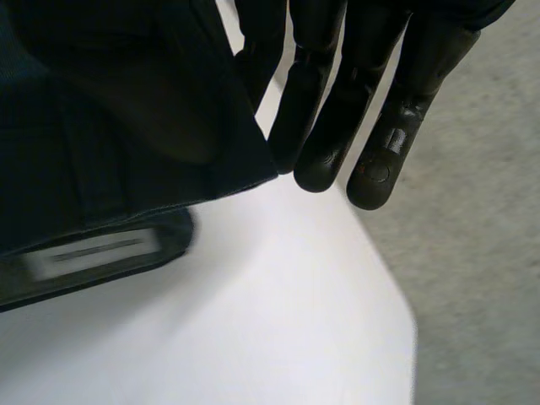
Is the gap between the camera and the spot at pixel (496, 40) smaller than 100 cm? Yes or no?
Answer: yes
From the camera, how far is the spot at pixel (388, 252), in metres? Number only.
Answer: 0.61
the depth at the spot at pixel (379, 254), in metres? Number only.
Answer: 0.62
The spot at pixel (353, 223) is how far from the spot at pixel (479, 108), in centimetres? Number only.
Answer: 26
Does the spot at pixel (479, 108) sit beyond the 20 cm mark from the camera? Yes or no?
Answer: yes
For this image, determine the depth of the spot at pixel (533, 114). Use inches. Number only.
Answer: 19
